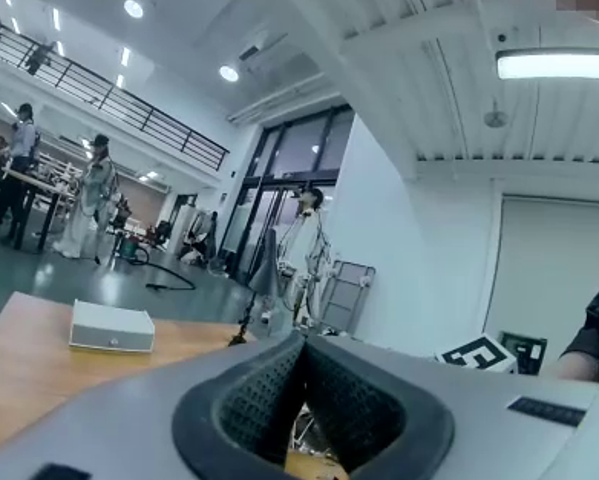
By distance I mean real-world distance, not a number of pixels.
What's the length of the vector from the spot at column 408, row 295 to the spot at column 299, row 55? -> 4.43 m.
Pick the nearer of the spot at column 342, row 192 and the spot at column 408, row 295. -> The spot at column 408, row 295.
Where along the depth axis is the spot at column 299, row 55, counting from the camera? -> 3.59 m.
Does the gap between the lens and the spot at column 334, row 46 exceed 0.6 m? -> Yes.
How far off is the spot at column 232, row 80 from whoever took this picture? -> 4.58 m.
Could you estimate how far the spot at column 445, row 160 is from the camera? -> 2.59 m.
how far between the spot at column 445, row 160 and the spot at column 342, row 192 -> 1.58 m.
